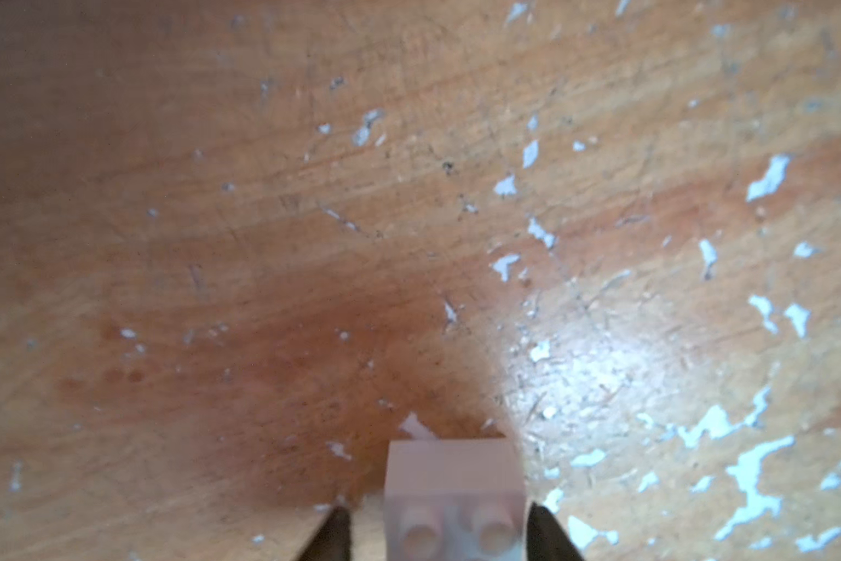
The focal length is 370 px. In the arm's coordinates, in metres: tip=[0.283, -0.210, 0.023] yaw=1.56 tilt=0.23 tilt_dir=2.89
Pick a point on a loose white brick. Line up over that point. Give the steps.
Loose white brick: pixel (449, 544)
Spot straight below the gripper: (433, 524)
Gap right in the picture: about 0.003 m
Gap up in the picture: about 0.004 m
Picture right, in the arm's axes = (cos(yaw), sin(yaw)) = (cos(1.56), sin(1.56)) = (0.011, 1.000)
Picture up, in the arm's axes = (-sin(yaw), cos(yaw)) = (-1.000, 0.011)
Move = gap right * picture right + gap up * picture up = 0.003 * (0.011, 1.000) + 0.004 * (-1.000, 0.011) = (-0.004, 0.003) m
New position = tip + move = (0.283, -0.210) + (-0.004, 0.003) = (0.279, -0.207) m
Distance to move = sqrt((-0.004)^2 + 0.003^2) = 0.005 m
Lined up before the move (within 0.02 m)? 0.005 < 0.02, so yes
